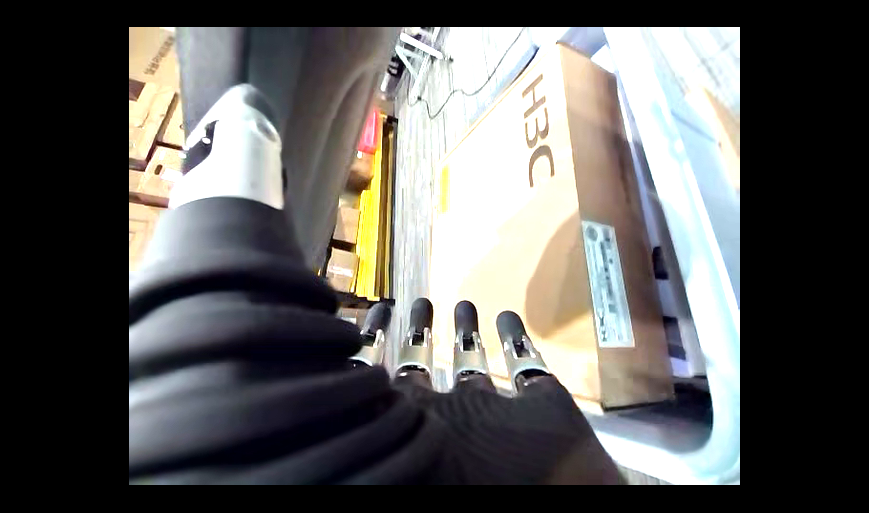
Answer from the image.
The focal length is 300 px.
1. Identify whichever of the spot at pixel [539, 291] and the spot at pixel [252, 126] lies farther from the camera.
The spot at pixel [539, 291]
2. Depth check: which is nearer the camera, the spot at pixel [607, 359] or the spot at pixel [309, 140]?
The spot at pixel [309, 140]
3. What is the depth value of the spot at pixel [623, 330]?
Approximately 26.2 centimeters
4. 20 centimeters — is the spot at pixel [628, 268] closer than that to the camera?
No
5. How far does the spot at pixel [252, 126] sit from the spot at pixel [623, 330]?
Approximately 30.4 centimeters
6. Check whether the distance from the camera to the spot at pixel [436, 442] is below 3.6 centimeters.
No
